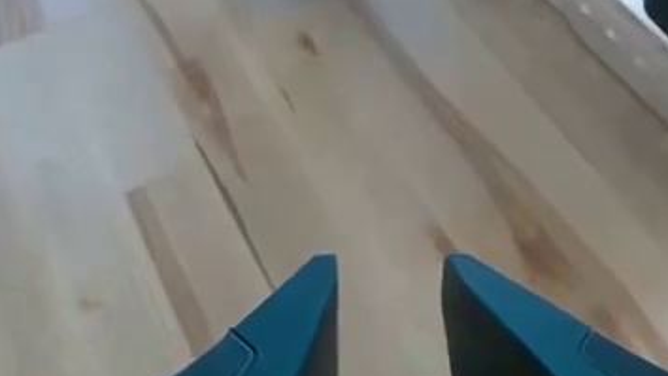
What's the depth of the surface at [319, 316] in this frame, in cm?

approx. 8.1 centimeters

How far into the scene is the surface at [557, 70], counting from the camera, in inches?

approx. 14.0 inches

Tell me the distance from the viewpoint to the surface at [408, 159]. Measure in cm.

approx. 32.7 centimeters

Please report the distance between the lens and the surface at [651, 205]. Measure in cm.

approx. 31.3 centimeters

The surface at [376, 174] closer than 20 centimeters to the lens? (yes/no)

no

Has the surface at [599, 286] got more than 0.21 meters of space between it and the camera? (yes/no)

yes

